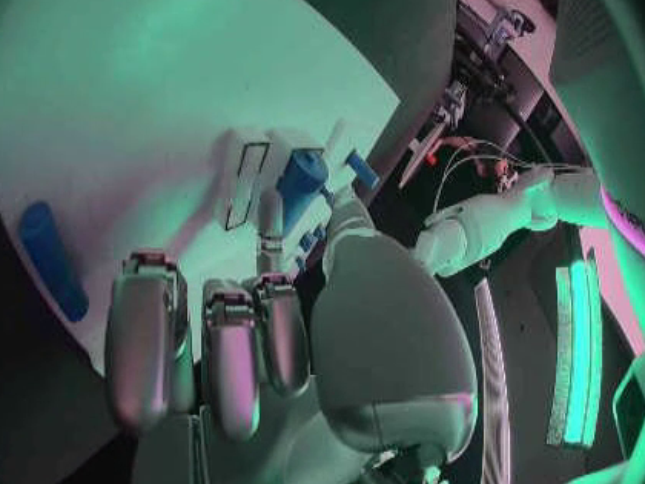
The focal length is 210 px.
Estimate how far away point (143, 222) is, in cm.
9.0
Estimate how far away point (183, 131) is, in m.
0.080
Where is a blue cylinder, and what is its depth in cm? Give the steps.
Position in the image: (306, 171)
Opposite edges: (279, 183), (310, 199)
Span in the image = √((310 - 279)² + (199 - 183)²) = 35 px
Real span ≈ 2.3 cm
Distance = focal length · real span / span in the image = 210 · 2.3 / 35 = 13.8 cm
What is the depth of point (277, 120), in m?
0.122
